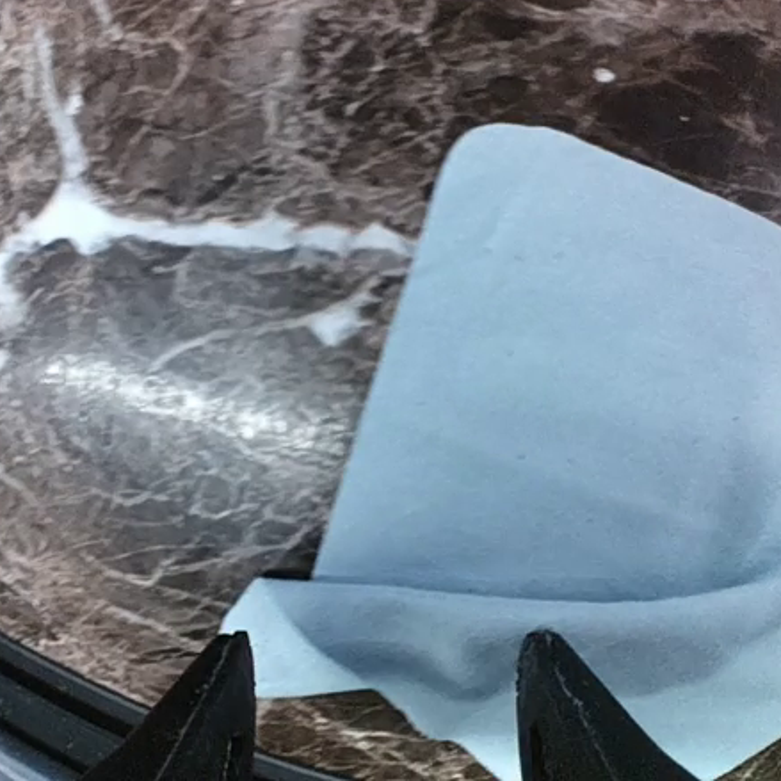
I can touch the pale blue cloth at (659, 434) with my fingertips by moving 45 mm right, 35 mm up and 16 mm forward.
